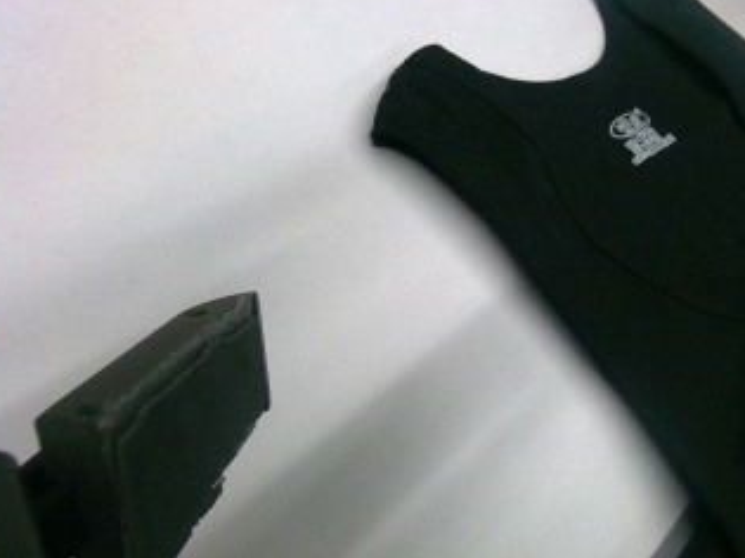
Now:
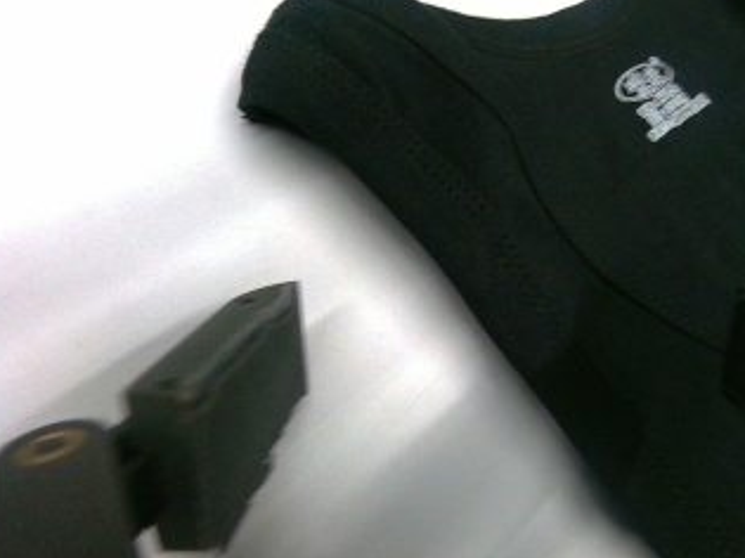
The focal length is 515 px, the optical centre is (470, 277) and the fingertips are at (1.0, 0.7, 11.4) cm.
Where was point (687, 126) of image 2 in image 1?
[659, 155]
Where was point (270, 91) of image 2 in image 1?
[395, 126]
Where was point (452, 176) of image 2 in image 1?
[508, 180]
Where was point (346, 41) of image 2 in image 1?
[441, 96]
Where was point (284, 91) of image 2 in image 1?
[404, 126]
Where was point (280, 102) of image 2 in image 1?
[401, 133]
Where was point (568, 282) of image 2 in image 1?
[579, 250]
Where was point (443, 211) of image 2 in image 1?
[503, 201]
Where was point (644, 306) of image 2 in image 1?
[628, 269]
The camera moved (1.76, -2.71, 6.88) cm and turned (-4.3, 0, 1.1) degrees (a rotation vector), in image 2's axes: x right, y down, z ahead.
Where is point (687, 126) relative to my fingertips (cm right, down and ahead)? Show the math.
In image 1: (659, 155)
Lens distortion: small
Without the rotation = (659, 155) rotated by (4.3, 0, -1.1) degrees = (660, 110)
Parallax in x = 660 - 687 = -27 px
Pixels from centre = 660 - 470 = 190 px
Depth = (focal length * move right - pixels from centre * move ahead) / parallax = (515 * 1.76 - 190 * 6.88) / (-27) = (906.4 - 1307.2) / (-27) = -400.8 / (-27) = 14.8 cm
Right of the camera = (x - centre x) * depth / focal length = (687 - 470) * 14.8 / 515 = 6.2 cm
Down from the camera = (y - centre y) * depth / focal length = (126 - 277) * 14.8 / 515 = -4.3 cm
From the fingertips = (right, down, depth) - fingertips = (6.2, -4.3, 14.8) - (1.0, 0.7, 11.4) = (5.2, -5.0, 3.4) cm
Between the fingers? no
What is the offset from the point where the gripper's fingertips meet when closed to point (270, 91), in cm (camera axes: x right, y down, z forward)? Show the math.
In image 1: (395, 126)
Lens distortion: small
Without the rotation = (395, 126) rotated by (4.3, 0, -1.1) degrees = (390, 85)
Parallax in x = 390 - 270 = 120 px
Pixels from centre = 390 - 470 = -80 px
Depth = (focal length * move right - pixels from centre * move ahead) / parallax = (515 * 1.76 - (-80) * 6.88) / 120 = (906.4 - (-550.4)) / 120 = 1456.8 / 120 = 12.1 cm
Right of the camera = (x - centre x) * depth / focal length = (270 - 470) * 12.1 / 515 = -4.7 cm
Down from the camera = (y - centre y) * depth / focal length = (91 - 277) * 12.1 / 515 = -4.4 cm
From the fingertips = (right, down, depth) - fingertips = (-4.7, -4.4, 12.1) - (1.0, 0.7, 11.4) = (-5.7, -5.1, 0.7) cm
Between the fingers? no
